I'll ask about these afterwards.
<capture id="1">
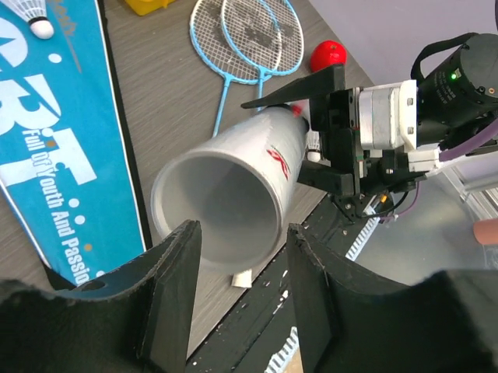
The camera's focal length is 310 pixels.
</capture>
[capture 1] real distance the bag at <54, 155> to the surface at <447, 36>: 78 cm
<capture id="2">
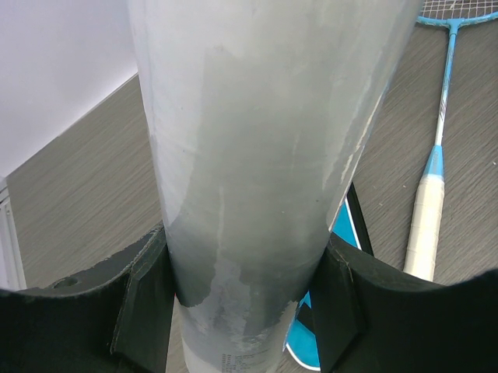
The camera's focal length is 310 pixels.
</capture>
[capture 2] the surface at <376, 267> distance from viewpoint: 9 cm
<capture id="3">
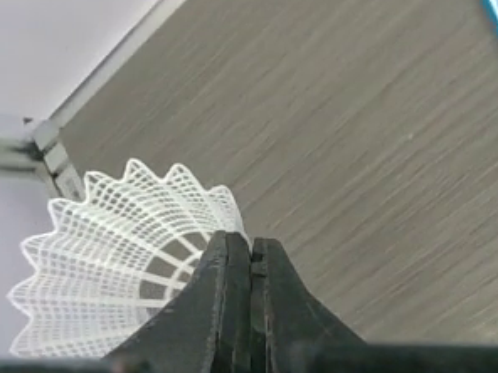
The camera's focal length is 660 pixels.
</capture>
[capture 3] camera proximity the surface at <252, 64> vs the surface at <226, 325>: the surface at <226, 325>
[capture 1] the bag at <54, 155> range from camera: 40 cm
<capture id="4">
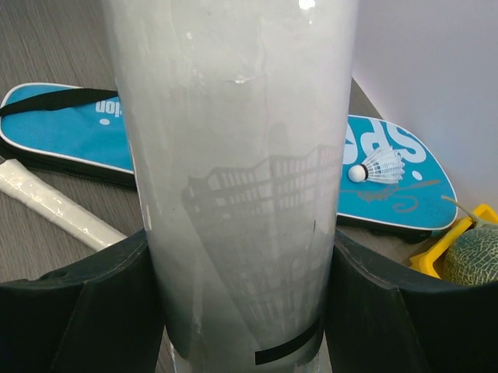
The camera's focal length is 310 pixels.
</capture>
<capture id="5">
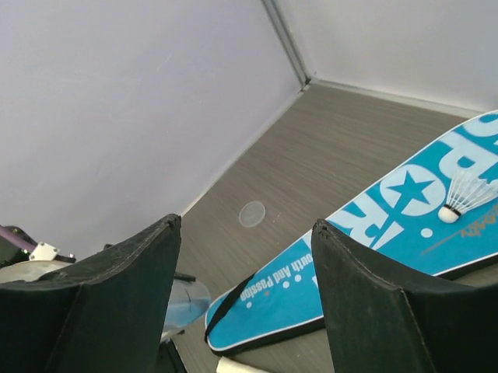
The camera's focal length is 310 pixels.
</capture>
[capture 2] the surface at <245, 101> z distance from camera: 6 cm
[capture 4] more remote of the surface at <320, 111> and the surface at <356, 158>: the surface at <356, 158>
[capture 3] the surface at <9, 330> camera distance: 57 cm
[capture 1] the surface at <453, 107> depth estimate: 25 cm
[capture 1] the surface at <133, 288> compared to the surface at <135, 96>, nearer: the surface at <133, 288>
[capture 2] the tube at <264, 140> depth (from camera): 6 cm
